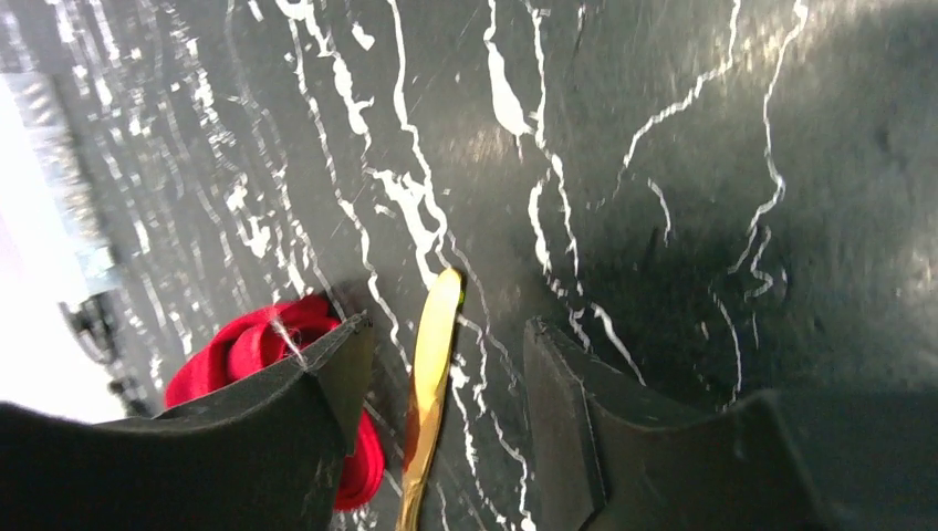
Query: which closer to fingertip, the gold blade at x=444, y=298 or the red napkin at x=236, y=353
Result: Go with the gold blade.
